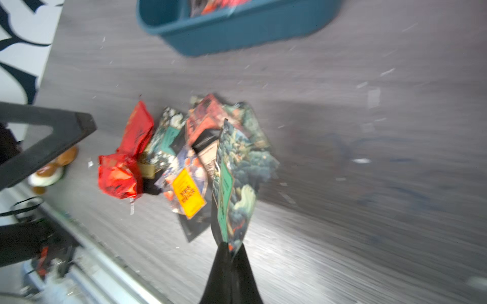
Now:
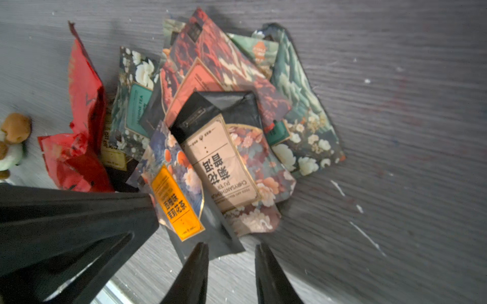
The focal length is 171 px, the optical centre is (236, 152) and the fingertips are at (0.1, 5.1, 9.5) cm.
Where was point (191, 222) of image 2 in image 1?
[197, 201]
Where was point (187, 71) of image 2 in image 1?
[201, 120]
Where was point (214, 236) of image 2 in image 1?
[210, 207]
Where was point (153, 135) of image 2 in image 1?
[180, 151]
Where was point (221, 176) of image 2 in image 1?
[216, 171]
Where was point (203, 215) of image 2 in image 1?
[206, 194]
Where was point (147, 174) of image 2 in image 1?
[171, 176]
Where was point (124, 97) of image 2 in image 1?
[161, 132]
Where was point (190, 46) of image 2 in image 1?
[204, 109]
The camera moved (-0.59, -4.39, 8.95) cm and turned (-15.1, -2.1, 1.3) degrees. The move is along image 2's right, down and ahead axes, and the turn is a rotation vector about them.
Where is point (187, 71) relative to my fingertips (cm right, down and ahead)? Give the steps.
Match in image 1: (201, 120)
Lens distortion: small, but non-square pixels can throw off triangulation
Depth ~ 9.6 cm
Right of the camera ~ -2.8 cm
Down from the camera ~ -4.3 cm
From the fingertips = (right, down, depth) - fingertips = (-2.8, -4.3, 9.6) - (0.1, 5.1, 9.5) = (-2.9, -9.4, 0.1) cm
Between the fingers? no
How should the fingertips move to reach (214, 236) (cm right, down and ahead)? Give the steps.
Match in image 1: (210, 207)
Lens distortion: small
Corrected for the turn = (210, 207) rotated by (15.1, 2.1, -1.3) degrees = (218, 160)
Disparity in y = 160 - 236 = -76 px
Pixels from centre = 160 - 152 = 8 px
Depth = (focal length * move down - pixels from centre * move ahead) / disparity = (171 * (-4.39) - 8 * 8.95) / (-76) = (-750.69 - 71.6) / (-76) = -822.29 / (-76) = 10.8 cm
Right of the camera ~ -1.4 cm
Down from the camera ~ 4.9 cm
From the fingertips = (right, down, depth) - fingertips = (-1.4, 4.9, 10.8) - (0.1, 5.1, 9.5) = (-1.5, -0.2, 1.3) cm
Between the fingers? maybe
